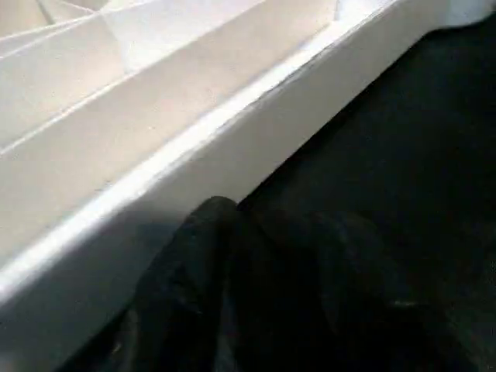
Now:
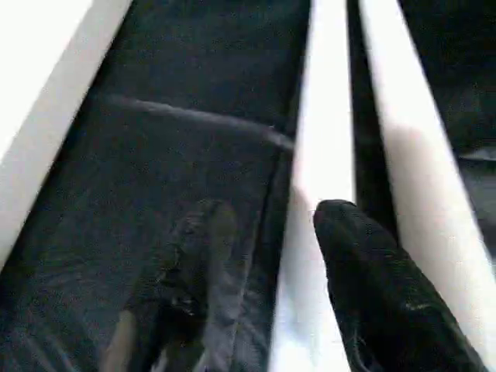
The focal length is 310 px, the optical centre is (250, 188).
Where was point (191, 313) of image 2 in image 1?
on the gripper
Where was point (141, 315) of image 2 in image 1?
on the gripper
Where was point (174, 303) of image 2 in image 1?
on the gripper
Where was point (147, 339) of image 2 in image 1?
on the gripper
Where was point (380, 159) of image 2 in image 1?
out of view
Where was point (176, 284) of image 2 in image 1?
on the gripper
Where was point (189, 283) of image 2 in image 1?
on the gripper
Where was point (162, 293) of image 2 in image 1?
on the gripper
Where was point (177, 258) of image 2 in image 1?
on the gripper
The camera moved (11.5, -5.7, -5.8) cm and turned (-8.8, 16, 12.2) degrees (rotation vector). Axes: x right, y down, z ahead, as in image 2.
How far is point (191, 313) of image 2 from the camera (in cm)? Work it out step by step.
Same point in image 1: it moves with the camera, so can't triangulate
Depth by eye ≈ 7.5 cm
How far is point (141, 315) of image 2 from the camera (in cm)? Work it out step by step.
Same point in image 1: it moves with the camera, so can't triangulate
Depth by eye ≈ 6.4 cm
